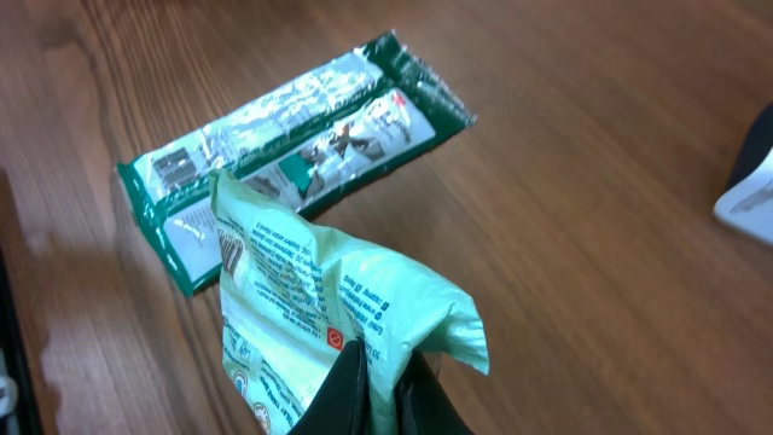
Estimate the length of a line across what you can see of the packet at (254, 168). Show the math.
Actual span ≈ 30.0 cm
Opposite edges: (144, 236), (425, 65)
Span in the image = √((425 − 144)² + (236 − 65)²) = 329 px
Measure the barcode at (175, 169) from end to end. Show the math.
Actual span ≈ 3.0 cm
Opposite edges: (159, 178), (191, 161)
Span in the image = √((191 − 159)² + (178 − 161)²) = 36 px
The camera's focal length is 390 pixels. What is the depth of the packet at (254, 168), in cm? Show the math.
Distance from the camera = focal length × actual span ÷ span in the image = 390 × 30.0 ÷ 329 = 35.6 cm
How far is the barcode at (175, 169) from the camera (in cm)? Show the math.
Distance from the camera = focal length × actual span ÷ span in the image = 390 × 3.0 ÷ 36 = 32.5 cm
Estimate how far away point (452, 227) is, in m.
0.322
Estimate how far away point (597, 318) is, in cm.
28.8
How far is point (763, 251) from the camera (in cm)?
30.4
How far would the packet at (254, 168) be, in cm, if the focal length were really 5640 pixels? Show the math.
Distance from the camera = focal length × actual span ÷ span in the image = 5640 × 30.0 ÷ 329 = 514.3 cm
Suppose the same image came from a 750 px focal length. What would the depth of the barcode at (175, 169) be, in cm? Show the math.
Distance from the camera = focal length × actual span ÷ span in the image = 750 × 3.0 ÷ 36 = 62.5 cm
